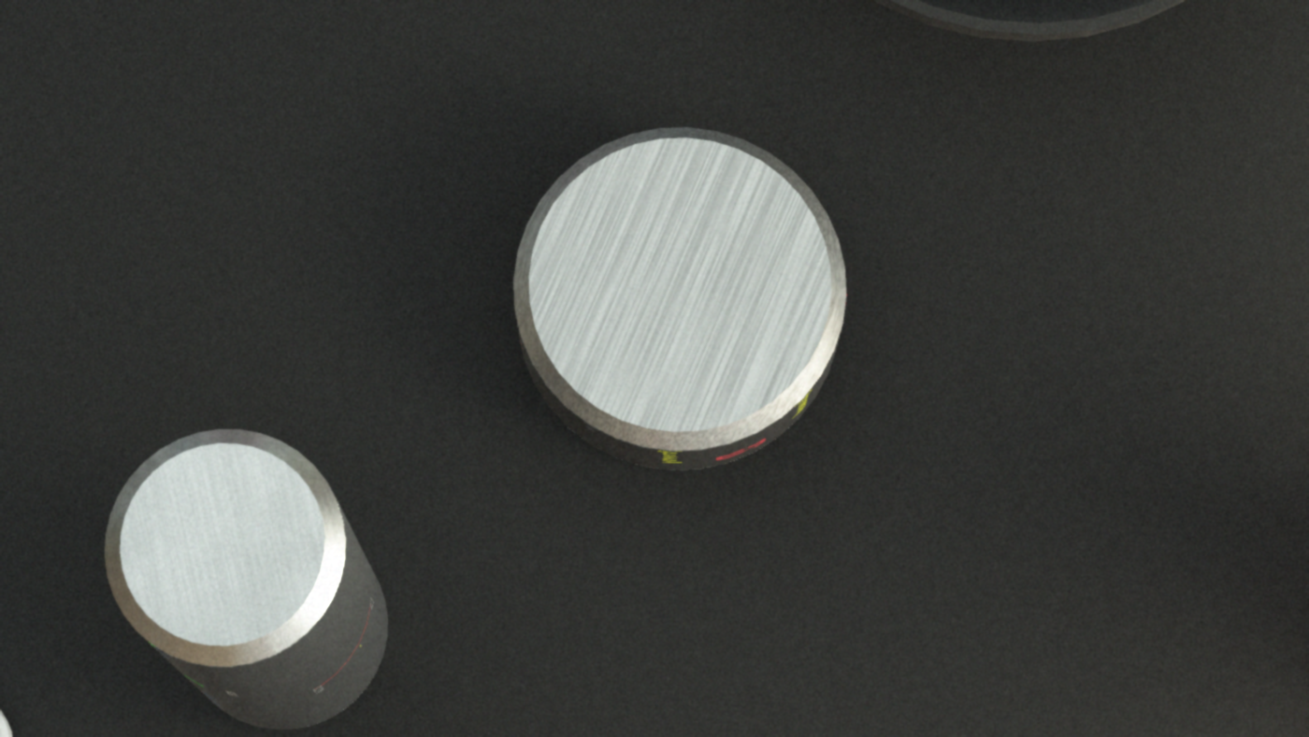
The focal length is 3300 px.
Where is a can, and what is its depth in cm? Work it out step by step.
Pixel: (679, 297)
Edge pixels: (672, 128), (688, 468)
Apparent size = sqrt((688 - 672)^2 + (468 - 128)^2) = 340 px
Physical size ≈ 8.7 cm
Depth = focal length * physical size / apparent size = 3300 * 8.7 / 340 = 84.4 cm
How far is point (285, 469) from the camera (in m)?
0.727
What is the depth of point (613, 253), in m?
0.840
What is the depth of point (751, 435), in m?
0.835
